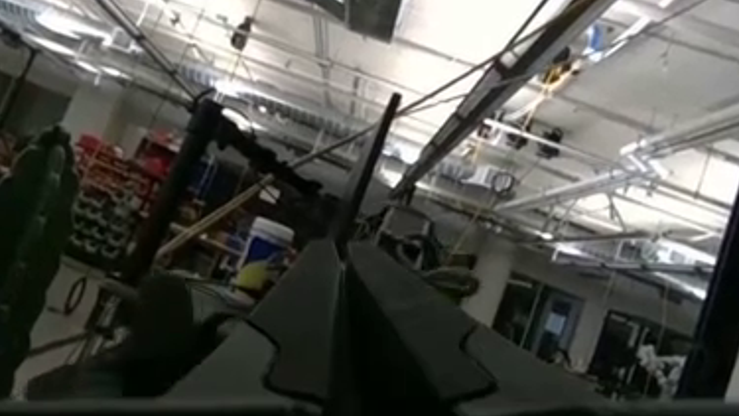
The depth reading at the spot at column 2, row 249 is 0.4 m.
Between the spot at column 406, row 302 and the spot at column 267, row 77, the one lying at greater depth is the spot at column 267, row 77.
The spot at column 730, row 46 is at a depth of 3.1 m.
